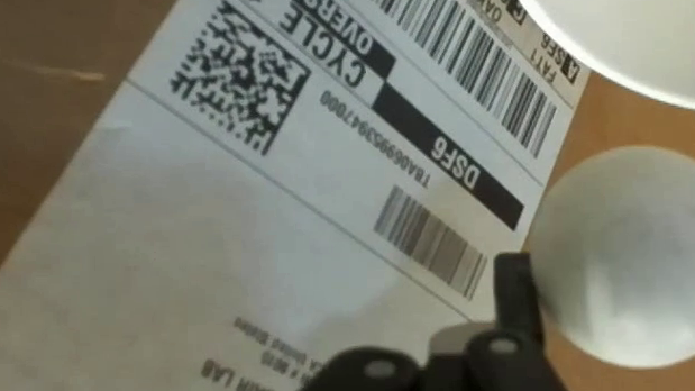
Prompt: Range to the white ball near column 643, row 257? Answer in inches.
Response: It's roughly 6 in from the lens.

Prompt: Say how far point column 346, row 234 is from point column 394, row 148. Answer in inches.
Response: I get 1 in.

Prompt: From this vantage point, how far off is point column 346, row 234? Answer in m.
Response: 0.17 m or so.

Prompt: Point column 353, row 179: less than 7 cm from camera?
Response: No.

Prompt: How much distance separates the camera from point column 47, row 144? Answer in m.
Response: It's 0.14 m away.

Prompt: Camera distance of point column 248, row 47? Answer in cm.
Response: 16 cm from the camera.

